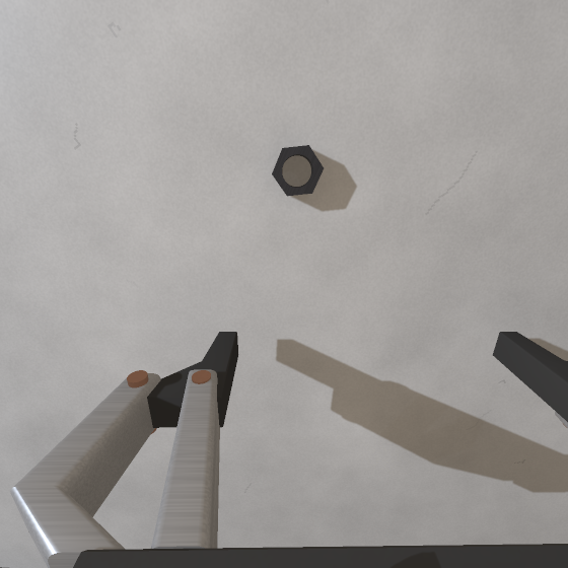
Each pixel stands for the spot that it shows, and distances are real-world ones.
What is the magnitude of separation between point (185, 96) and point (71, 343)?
94mm

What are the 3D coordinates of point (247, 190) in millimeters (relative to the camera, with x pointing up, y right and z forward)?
(29, -11, 94)

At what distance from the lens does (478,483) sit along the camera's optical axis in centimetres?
13.8

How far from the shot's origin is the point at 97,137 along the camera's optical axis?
8.9cm

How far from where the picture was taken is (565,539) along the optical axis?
15.1 centimetres

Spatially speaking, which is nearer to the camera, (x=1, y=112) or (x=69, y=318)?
(x=1, y=112)

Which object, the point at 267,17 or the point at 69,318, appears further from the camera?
the point at 69,318

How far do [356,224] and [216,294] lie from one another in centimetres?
5.3

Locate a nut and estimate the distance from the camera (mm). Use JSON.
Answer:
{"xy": [314, 164], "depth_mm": 86}

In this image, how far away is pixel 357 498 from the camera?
0.462ft

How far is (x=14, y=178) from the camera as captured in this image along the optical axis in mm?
93

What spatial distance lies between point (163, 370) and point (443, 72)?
0.132 m

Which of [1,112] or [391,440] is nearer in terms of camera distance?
[1,112]

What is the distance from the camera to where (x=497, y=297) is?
0.350ft

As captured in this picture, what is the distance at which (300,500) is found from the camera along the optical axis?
141 millimetres

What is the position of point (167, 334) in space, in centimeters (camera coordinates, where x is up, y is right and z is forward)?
(-1.8, -4.2, 11.2)

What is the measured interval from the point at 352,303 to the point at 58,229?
0.100 m

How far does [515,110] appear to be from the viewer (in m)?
0.087
